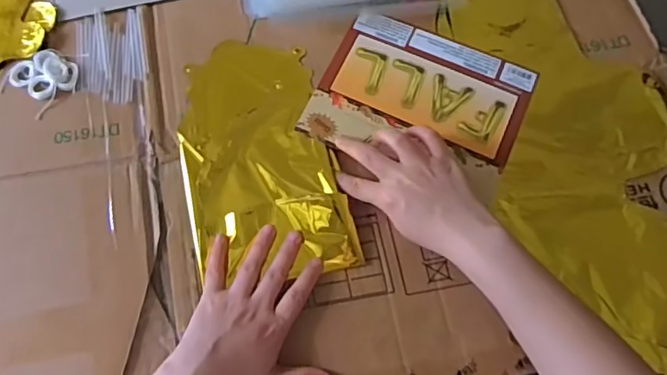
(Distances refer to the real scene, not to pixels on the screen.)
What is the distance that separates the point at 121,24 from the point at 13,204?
0.218 m

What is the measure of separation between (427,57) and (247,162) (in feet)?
0.701

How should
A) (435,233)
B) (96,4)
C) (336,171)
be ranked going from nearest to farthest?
1. (435,233)
2. (336,171)
3. (96,4)

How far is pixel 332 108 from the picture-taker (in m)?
0.542

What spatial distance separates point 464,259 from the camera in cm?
46.2

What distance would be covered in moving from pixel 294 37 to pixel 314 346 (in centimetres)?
30.6

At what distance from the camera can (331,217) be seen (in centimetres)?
51.4

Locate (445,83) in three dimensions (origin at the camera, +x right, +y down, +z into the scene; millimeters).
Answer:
(111, -105, 561)

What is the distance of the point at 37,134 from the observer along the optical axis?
523 millimetres

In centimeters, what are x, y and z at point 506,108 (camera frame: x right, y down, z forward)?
(16.7, -7.8, 55.6)

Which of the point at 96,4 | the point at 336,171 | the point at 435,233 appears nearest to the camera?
the point at 435,233

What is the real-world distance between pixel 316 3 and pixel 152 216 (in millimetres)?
280

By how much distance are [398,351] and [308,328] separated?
3.16 inches

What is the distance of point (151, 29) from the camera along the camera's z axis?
1.856ft

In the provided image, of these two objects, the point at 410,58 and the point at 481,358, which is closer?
the point at 481,358

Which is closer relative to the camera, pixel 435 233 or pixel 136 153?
pixel 435 233

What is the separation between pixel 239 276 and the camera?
1.596 feet

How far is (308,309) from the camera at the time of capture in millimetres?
496

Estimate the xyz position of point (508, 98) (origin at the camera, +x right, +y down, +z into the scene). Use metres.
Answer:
(0.169, -0.088, 0.558)

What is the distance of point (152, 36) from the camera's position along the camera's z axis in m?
0.563

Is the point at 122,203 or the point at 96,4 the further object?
the point at 96,4

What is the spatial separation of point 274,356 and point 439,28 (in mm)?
366

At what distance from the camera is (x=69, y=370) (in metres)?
0.468
